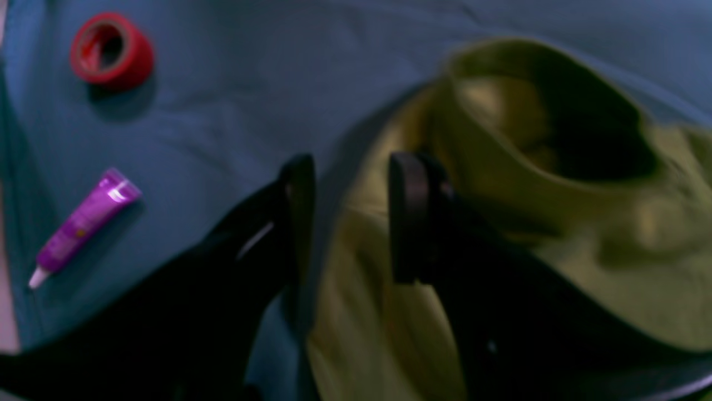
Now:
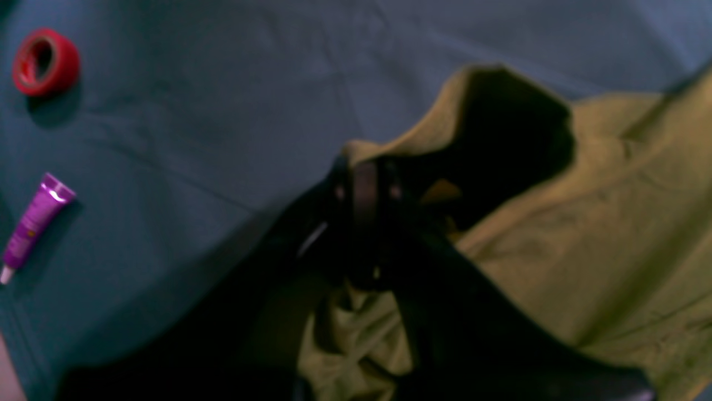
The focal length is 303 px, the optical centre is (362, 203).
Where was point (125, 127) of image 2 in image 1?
[195, 126]
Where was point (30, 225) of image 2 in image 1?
[82, 222]
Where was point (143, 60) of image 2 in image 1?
[219, 57]
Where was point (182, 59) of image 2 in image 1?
[259, 57]
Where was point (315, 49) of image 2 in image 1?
[401, 50]
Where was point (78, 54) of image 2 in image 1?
[154, 50]
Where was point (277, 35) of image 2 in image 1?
[361, 35]
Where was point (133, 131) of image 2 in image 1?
[203, 130]
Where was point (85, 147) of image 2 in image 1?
[150, 145]
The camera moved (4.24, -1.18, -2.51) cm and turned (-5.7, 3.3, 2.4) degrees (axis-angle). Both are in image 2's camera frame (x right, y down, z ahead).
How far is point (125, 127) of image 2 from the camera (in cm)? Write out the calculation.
Match in image 1: (195, 126)
Lens distortion: small
With the camera's turn undone = (195, 126) rotated by (5.7, -3.3, -2.4) degrees = (162, 98)
Shift in x = 162 - 125 = 37 px
Pixels from centre = 162 - 362 = -200 px
Depth = (focal length * move right - pixels from centre * move ahead) / shift = (303 * 4.24 - (-200) * (-2.51)) / 37 = (1284.72 - 502) / 37 = 782.72 / 37 = 21.2 cm
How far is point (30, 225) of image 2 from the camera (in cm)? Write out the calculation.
Match in image 1: (82, 222)
Lens distortion: too large to triangulate
Depth: about 19.4 cm
